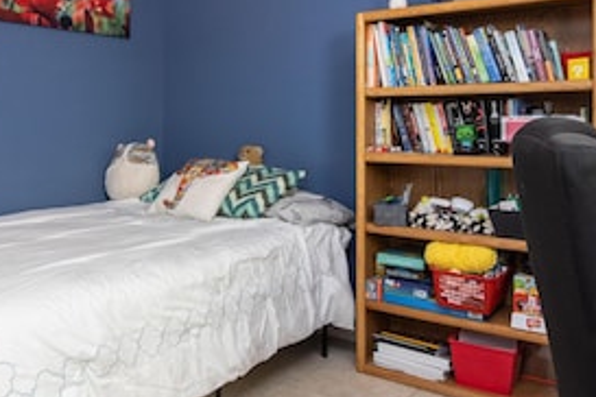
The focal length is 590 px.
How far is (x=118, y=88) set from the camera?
3357mm

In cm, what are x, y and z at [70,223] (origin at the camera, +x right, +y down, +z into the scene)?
(-102, 10, 259)

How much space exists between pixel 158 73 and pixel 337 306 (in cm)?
187

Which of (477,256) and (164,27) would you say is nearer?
(477,256)

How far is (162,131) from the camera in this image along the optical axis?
3686 millimetres

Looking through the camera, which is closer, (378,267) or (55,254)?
(55,254)

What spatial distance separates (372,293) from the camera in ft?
8.89

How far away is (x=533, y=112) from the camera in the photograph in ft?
7.89

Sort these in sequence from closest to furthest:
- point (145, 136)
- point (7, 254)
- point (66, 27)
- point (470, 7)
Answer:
point (7, 254) → point (470, 7) → point (66, 27) → point (145, 136)

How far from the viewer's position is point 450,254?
2456 millimetres

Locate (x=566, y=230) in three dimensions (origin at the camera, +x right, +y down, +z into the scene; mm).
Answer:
(348, 35, 819)

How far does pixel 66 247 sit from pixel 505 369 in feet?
5.68

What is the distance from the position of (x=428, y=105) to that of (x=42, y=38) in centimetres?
198

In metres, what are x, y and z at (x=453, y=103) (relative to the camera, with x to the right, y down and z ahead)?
(0.64, -0.41, 2.53)

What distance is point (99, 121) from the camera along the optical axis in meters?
3.27

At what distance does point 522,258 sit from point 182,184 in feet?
5.19

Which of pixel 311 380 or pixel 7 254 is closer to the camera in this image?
pixel 7 254

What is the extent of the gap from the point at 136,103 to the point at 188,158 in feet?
1.52

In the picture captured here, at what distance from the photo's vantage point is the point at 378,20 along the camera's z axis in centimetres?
256

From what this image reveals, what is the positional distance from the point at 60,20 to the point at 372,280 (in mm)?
2070

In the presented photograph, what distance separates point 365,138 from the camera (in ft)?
8.57

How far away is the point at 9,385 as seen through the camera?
143 cm

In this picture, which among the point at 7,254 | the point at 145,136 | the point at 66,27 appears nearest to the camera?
the point at 7,254
